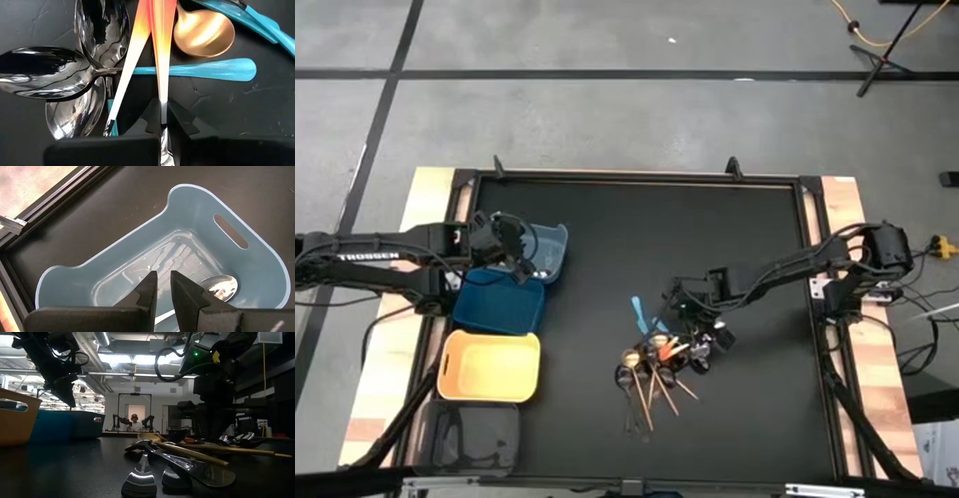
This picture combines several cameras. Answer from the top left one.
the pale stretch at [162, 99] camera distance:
0.10 meters.
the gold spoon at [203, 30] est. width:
0.04 meters.
